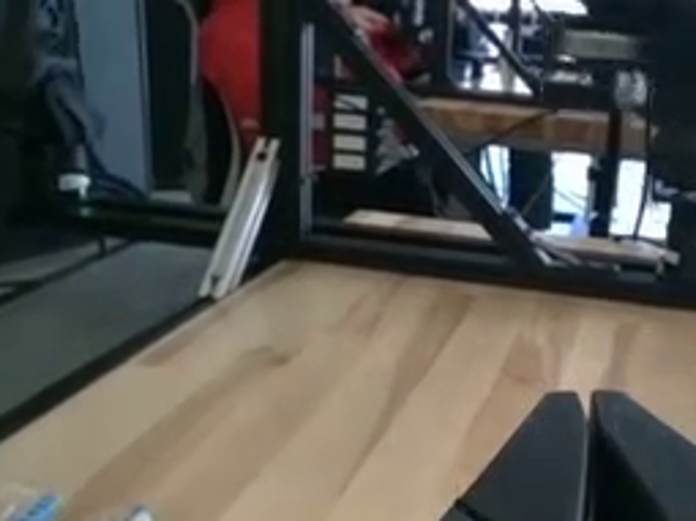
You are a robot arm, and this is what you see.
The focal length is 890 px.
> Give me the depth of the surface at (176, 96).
Approx. 3790 mm
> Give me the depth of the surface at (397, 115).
Approx. 760 mm
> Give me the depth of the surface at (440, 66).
Approx. 2031 mm
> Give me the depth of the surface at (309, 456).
Approx. 480 mm
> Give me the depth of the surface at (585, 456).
Approx. 82 mm
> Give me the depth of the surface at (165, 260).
Approx. 824 mm
